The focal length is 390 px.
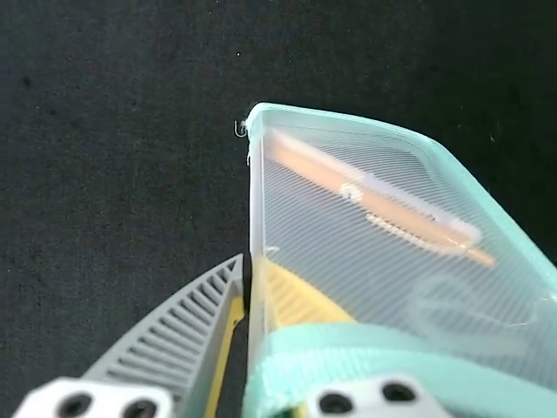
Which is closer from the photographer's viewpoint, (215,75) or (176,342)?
(176,342)

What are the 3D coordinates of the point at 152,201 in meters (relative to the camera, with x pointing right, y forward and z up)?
(-0.075, 0.254, 0.001)

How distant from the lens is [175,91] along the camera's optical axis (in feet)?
0.81

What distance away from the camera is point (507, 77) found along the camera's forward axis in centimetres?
24.8

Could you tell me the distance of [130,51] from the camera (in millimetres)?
245

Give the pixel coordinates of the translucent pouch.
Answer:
[365, 245]

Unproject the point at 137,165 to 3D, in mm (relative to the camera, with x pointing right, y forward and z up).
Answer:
(-83, 252, 24)

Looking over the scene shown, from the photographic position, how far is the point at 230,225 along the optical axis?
257mm

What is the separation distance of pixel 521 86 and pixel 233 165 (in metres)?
0.19

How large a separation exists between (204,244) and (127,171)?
0.07m

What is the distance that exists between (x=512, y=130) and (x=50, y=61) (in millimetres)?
291

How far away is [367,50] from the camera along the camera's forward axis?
0.25 meters

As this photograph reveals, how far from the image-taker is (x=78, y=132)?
0.25m

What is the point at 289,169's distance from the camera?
0.21 meters

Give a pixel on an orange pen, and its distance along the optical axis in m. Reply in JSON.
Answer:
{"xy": [374, 205], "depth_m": 0.205}

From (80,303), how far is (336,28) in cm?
24.0

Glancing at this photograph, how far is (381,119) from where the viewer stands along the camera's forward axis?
25.1 centimetres

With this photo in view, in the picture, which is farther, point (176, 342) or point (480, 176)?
point (480, 176)
